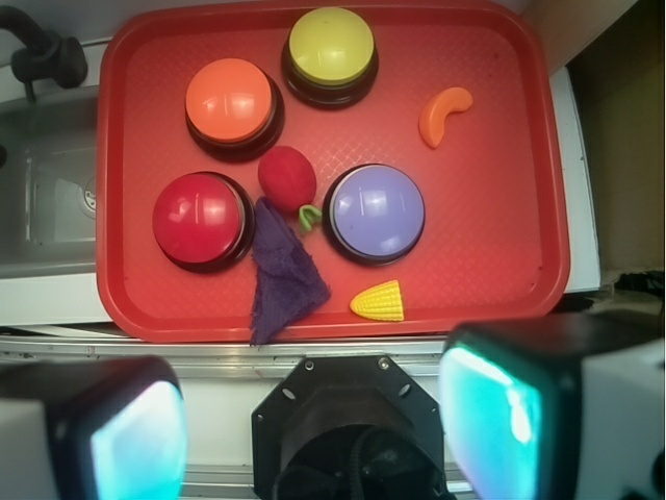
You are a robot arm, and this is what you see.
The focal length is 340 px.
Query: Checking: how far is the tray seen at x=520, y=207 from my camera right now? Answer in cm.
Result: 30.5 centimeters
Query: Checking: how far is point x=163, y=234 from my camera right now? Answer in cm.
Result: 27.6 centimeters
Query: Checking: how far is point x=350, y=88 from my camera right now? Answer in cm.
Result: 28.9 centimeters
